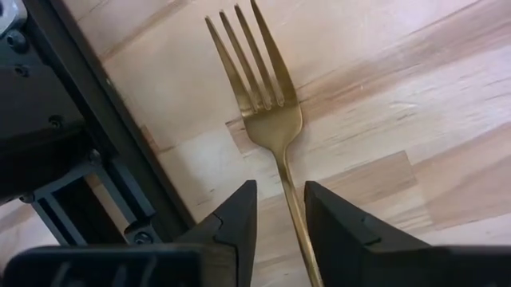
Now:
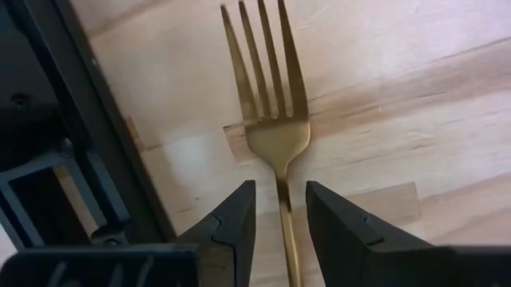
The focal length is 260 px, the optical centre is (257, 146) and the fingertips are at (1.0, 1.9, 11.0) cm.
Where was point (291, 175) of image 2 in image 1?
[290, 158]
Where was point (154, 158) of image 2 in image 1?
[169, 158]
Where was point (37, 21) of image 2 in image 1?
[59, 54]
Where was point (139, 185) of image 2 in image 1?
[159, 184]
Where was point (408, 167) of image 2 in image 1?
[396, 136]
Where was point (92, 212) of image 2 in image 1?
[123, 212]
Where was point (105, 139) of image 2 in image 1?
[126, 146]
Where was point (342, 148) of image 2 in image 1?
[333, 128]
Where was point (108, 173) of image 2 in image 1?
[133, 176]
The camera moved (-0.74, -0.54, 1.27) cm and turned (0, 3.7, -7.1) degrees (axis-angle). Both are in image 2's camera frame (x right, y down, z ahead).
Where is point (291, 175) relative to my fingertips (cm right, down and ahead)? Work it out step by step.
Same point in image 1: (290, 158)
Lens distortion: small
With the camera's turn undone = (290, 158) rotated by (0, -3.7, 7.1) degrees = (271, 161)
Shift in x = 271 - 291 = -20 px
Pixels from centre = 271 - 257 = 14 px
Depth = (focal length × move right - pixels from centre × move ahead) / shift = (260 × (-0.74) - 14 × 1.27) / (-20) = (-192.4 - 17.78) / (-20) = -210.18 / (-20) = 10.5 cm
Right of the camera = (x - centre x) × depth / focal length = (291 - 257) × 10.5 / 260 = 1.4 cm
Down from the camera = (y - centre y) × depth / focal length = (175 - 146) × 10.5 / 260 = 1.2 cm
From the fingertips = (right, down, depth) - fingertips = (1.4, 1.2, 10.5) - (1.0, 1.9, 11.0) = (0.4, -0.7, -0.5) cm
Would the fingertips close on that exact spot? yes
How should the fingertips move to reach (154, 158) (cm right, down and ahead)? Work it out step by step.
Same point in image 1: (169, 158)
Lens distortion: small
With the camera's turn undone = (169, 158) rotated by (0, -3.7, 7.1) degrees = (149, 146)
Shift in y = 146 - 158 = -12 px
Pixels from centre = 146 - 146 = 0 px
Depth = (focal length × move down - pixels from centre × move ahead) / shift = (260 × (-0.54) - 0 × 1.27) / (-12) = (-140.4 - 0) / (-12) = -140.4 / (-12) = 11.7 cm
Right of the camera = (x - centre x) × depth / focal length = (154 - 257) × 11.7 / 260 = -4.6 cm
Down from the camera = (y - centre y) × depth / focal length = (158 - 146) × 11.7 / 260 = 0.5 cm
From the fingertips = (right, down, depth) - fingertips = (-4.6, 0.5, 11.7) - (1.0, 1.9, 11.0) = (-5.6, -1.4, 0.7) cm
Would the fingertips close on that exact spot? no
